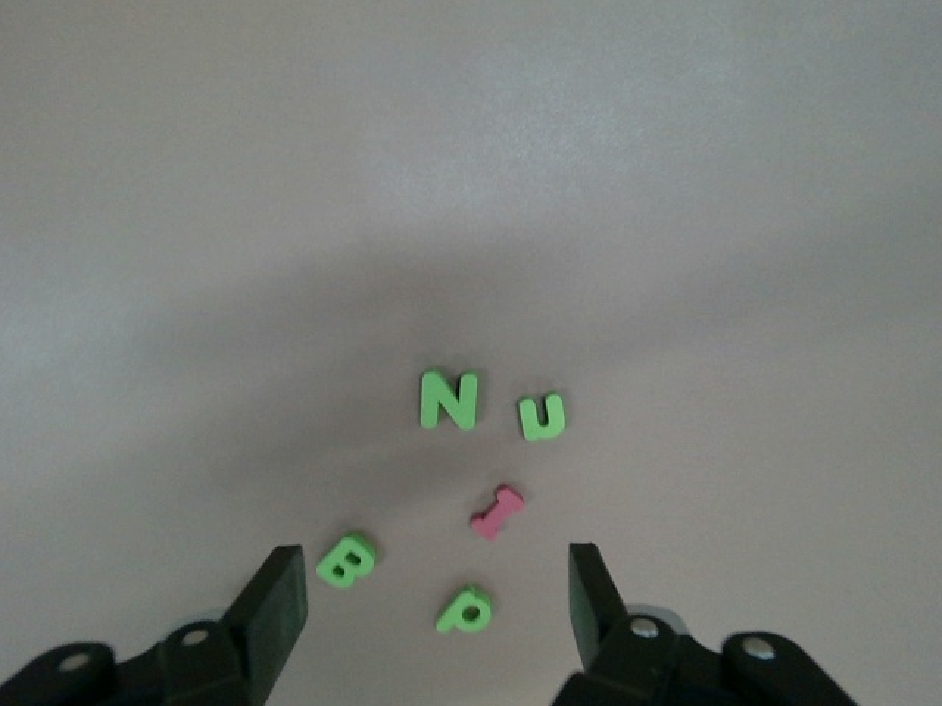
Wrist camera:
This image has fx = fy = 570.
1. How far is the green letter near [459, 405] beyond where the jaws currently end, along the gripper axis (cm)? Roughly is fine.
15
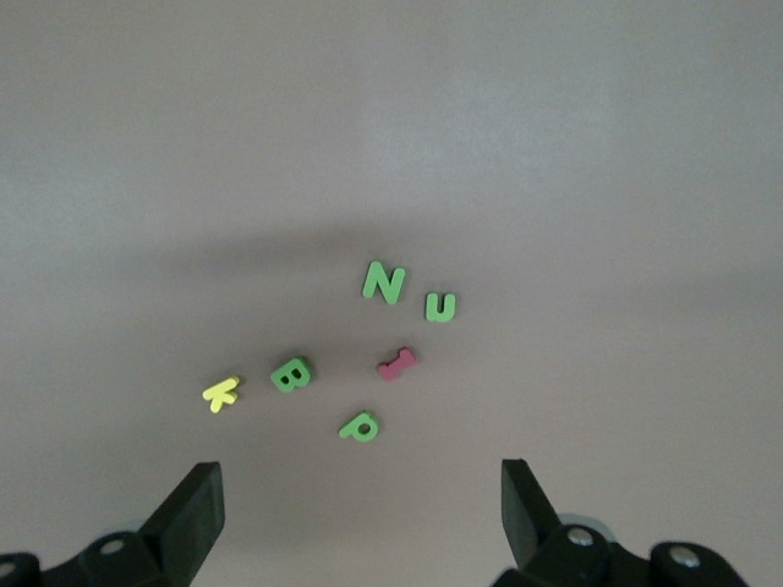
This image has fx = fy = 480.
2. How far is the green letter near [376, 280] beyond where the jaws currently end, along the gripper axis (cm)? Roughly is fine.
23
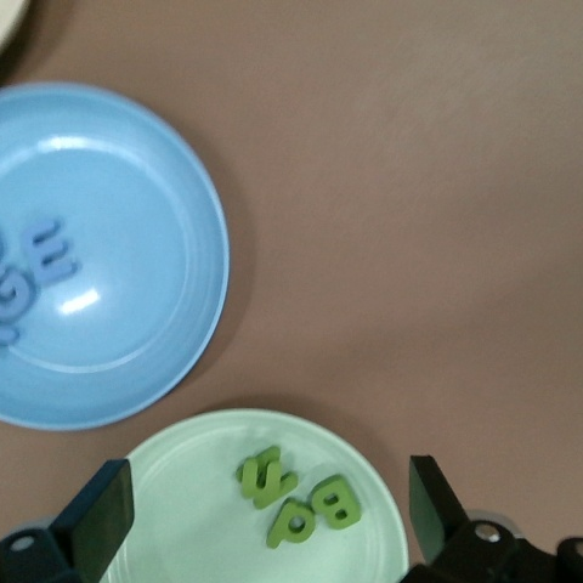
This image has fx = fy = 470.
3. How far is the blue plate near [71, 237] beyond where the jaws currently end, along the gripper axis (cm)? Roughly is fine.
14
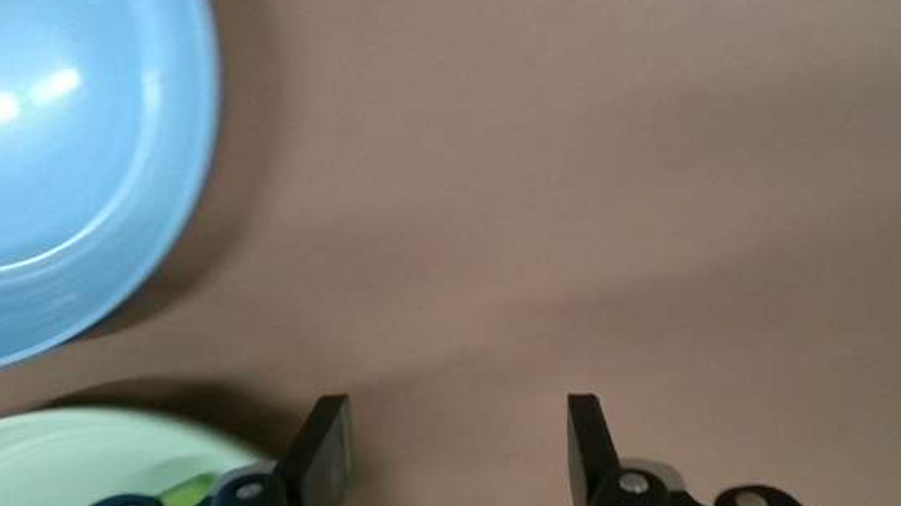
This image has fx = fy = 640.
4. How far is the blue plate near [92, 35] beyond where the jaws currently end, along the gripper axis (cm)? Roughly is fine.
7
